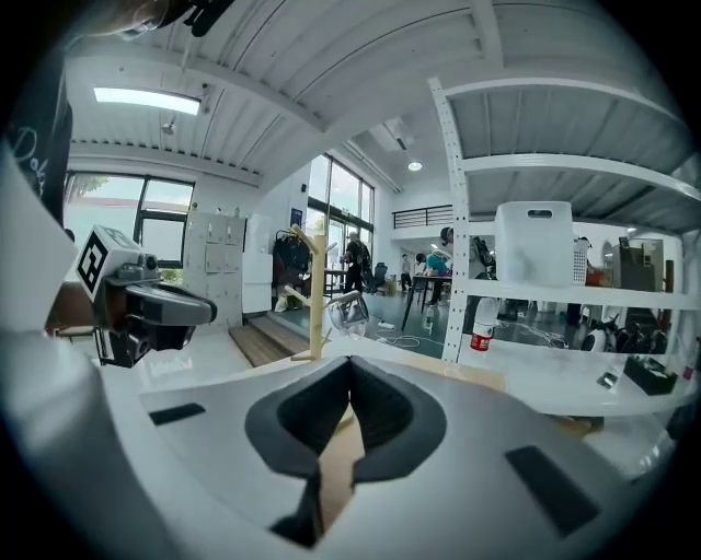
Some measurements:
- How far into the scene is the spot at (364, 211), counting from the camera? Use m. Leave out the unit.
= 5.54
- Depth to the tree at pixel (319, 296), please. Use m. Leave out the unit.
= 0.28
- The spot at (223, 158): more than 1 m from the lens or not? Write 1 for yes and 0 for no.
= 1
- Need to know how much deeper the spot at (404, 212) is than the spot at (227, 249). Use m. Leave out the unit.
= 3.85
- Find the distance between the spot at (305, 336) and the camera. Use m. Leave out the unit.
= 2.06
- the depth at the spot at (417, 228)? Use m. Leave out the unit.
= 5.77
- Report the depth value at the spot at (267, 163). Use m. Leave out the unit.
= 2.37
